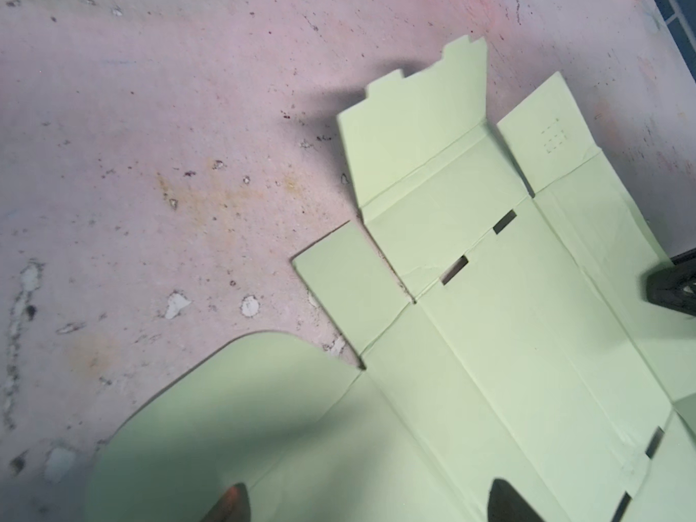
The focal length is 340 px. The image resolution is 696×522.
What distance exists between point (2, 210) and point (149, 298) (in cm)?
4.5

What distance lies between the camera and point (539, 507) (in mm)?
140

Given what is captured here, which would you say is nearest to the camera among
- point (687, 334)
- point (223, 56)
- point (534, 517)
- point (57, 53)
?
point (534, 517)

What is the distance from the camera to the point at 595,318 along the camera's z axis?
0.196 meters

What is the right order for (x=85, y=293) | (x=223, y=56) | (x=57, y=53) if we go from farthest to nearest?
(x=223, y=56), (x=57, y=53), (x=85, y=293)

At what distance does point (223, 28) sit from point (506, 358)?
0.192 metres

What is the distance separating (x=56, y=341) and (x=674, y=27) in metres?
0.811

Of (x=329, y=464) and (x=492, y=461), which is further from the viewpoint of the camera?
(x=492, y=461)

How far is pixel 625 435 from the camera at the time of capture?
0.573 feet

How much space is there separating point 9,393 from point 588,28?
48.8cm

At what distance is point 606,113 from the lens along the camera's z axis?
313 mm

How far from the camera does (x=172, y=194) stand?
13.0cm

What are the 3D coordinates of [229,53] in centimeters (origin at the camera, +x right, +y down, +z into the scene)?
(-5.0, -8.2, 16.1)

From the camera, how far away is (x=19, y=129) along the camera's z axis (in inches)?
4.66

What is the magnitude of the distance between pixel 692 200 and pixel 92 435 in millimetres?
503

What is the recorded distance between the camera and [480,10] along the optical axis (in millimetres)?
270

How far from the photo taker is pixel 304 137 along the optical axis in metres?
0.162

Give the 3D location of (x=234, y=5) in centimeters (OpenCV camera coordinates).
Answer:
(-5.1, -10.6, 17.1)

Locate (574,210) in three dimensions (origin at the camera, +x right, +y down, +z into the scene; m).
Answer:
(0.133, -0.027, 0.199)

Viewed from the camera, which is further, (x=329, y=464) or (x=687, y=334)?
(x=687, y=334)

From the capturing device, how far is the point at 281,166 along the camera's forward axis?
0.152m

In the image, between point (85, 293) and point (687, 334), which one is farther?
point (687, 334)

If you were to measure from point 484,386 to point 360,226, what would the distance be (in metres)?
0.090
